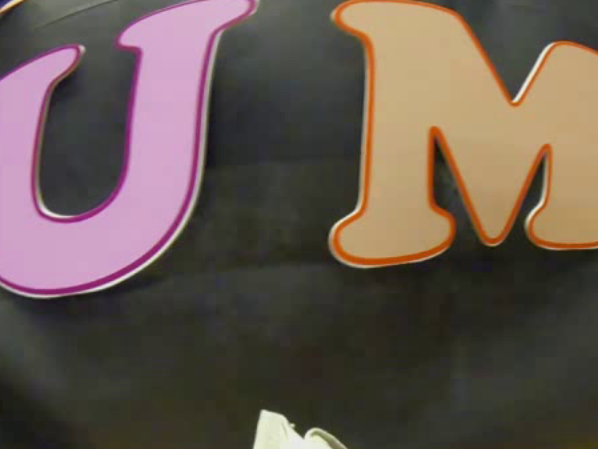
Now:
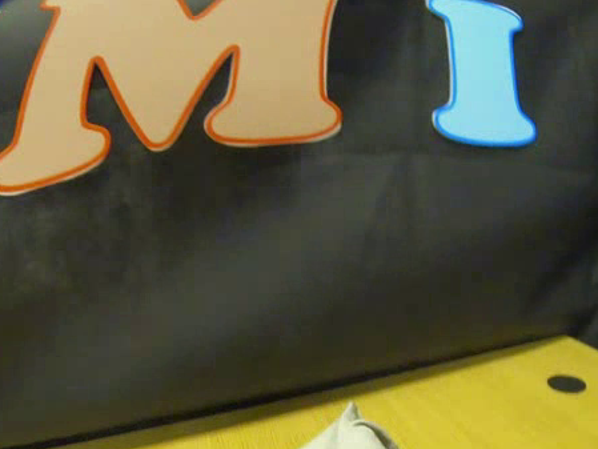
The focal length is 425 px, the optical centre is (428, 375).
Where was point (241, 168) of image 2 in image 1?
[543, 266]
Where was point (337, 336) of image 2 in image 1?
[593, 417]
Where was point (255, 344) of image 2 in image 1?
[531, 422]
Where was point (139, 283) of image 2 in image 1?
[451, 364]
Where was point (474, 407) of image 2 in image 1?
out of view
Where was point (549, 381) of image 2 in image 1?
out of view
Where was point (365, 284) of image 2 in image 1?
out of view
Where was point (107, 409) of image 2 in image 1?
out of view
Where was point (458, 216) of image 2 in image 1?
out of view
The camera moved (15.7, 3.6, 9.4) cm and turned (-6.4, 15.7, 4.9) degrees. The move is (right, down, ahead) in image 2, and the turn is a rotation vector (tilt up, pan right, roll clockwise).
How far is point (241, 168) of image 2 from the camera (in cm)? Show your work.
Same point in image 1: (543, 266)
Lens distortion: too large to triangulate
Estimated depth ≈ 29.2 cm
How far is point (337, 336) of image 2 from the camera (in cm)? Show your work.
Same point in image 1: (593, 417)
Lens distortion: too large to triangulate
Estimated depth ≈ 43.5 cm
